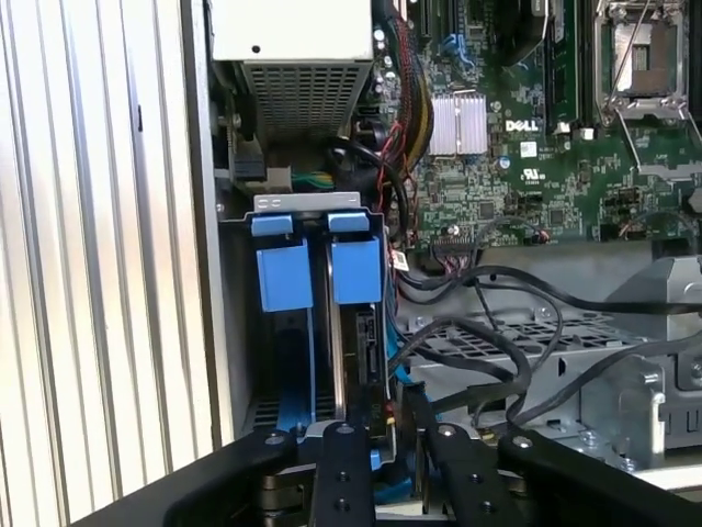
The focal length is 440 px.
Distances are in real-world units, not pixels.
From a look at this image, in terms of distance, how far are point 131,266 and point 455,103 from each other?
0.870 ft

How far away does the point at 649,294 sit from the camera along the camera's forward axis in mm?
280

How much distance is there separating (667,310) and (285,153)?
0.876ft

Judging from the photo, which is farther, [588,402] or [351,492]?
[588,402]

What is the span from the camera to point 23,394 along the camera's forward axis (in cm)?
31.0

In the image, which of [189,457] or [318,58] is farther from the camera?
[189,457]

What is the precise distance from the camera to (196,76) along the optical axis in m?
0.159

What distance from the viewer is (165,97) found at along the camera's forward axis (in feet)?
1.029

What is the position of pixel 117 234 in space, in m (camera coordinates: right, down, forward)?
(-0.169, -0.025, 0.314)

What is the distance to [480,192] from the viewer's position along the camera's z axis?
1.082ft

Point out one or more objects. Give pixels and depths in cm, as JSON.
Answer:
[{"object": "perforated grey cage", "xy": [570, 351], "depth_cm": 26.3}, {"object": "disk", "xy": [368, 346], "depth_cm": 19.3}, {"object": "steel divider", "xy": [331, 342], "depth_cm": 19.3}]

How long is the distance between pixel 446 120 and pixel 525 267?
0.440ft

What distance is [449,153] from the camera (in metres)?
0.319

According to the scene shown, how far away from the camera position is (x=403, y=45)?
246mm

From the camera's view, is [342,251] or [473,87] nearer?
[342,251]

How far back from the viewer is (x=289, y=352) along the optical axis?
0.317m

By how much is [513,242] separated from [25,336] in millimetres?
368

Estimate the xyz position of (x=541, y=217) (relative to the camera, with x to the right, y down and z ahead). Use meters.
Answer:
(0.150, -0.040, 0.339)
